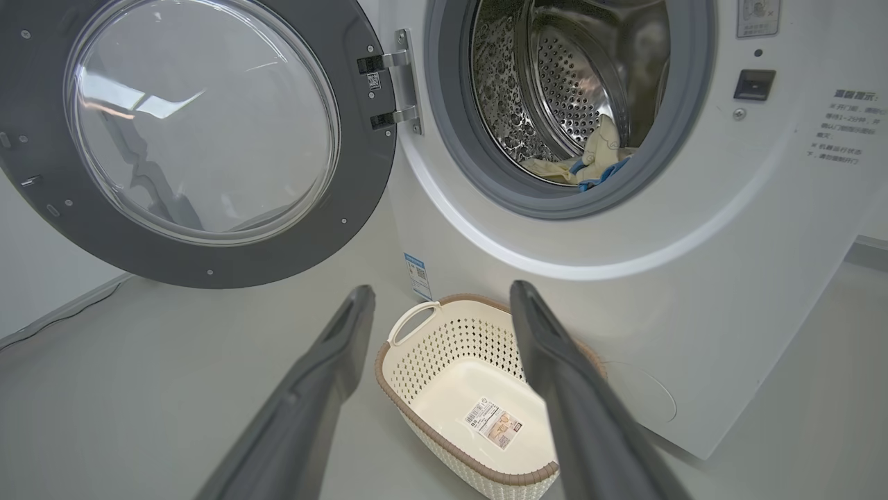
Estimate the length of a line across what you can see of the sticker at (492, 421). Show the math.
Physical size: about 7.4 cm
Edges: (473, 407), (514, 437)
Apparent size = sqrt((514 - 473)^2 + (437 - 407)^2) = 51 px
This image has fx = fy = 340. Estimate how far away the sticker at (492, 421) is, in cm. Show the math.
Distance = focal length * physical size / apparent size = 340 * 7.4 / 51 = 49.3 cm
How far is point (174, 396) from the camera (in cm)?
66.2
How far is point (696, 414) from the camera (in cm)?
39.4
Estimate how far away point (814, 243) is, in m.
0.243
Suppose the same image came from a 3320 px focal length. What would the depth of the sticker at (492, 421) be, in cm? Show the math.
Distance = focal length * physical size / apparent size = 3320 * 7.4 / 51 = 481.7 cm
